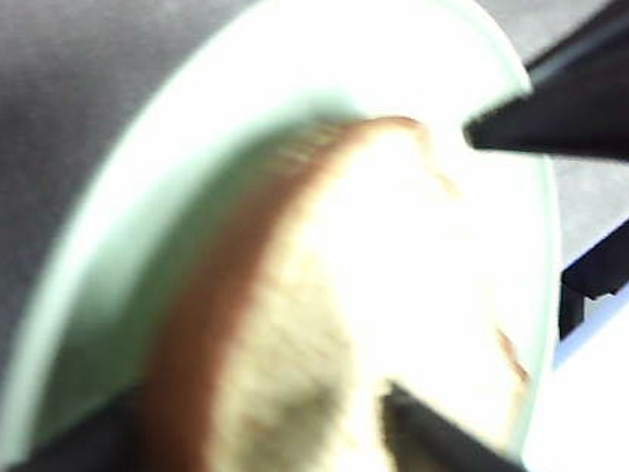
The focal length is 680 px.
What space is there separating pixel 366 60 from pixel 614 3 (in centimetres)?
5.5

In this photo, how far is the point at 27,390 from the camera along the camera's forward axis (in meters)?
0.099

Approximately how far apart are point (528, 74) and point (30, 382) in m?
0.126

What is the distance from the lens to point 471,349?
158mm

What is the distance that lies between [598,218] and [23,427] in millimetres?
426

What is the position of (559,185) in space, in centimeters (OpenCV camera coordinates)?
(15.2, -3.1, 44.3)

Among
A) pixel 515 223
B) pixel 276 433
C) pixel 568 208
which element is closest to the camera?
pixel 276 433

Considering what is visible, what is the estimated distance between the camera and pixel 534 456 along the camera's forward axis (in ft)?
1.268

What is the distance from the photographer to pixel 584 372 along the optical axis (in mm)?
424

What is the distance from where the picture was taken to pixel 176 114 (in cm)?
11.8

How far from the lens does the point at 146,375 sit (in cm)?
11.4

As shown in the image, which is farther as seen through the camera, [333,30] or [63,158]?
[63,158]

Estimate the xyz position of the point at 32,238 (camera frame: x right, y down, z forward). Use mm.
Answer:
(-112, 1, 266)

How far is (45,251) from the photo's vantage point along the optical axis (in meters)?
0.267

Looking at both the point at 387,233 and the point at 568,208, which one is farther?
the point at 568,208

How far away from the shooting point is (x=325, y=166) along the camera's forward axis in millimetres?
124
